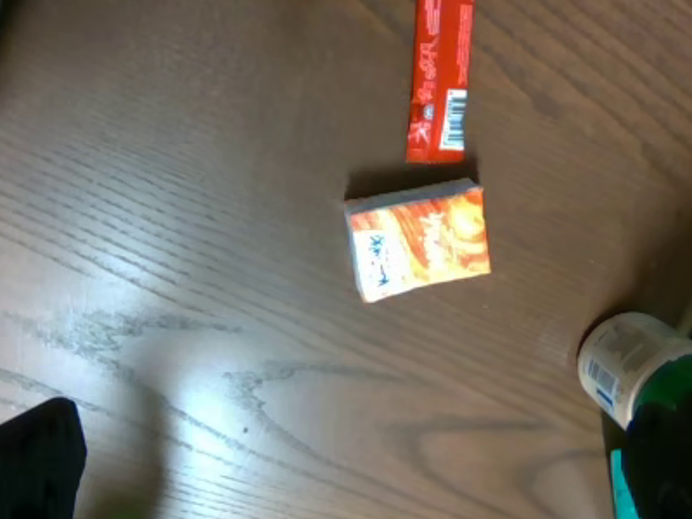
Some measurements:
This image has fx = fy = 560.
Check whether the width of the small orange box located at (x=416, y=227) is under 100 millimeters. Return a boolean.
True
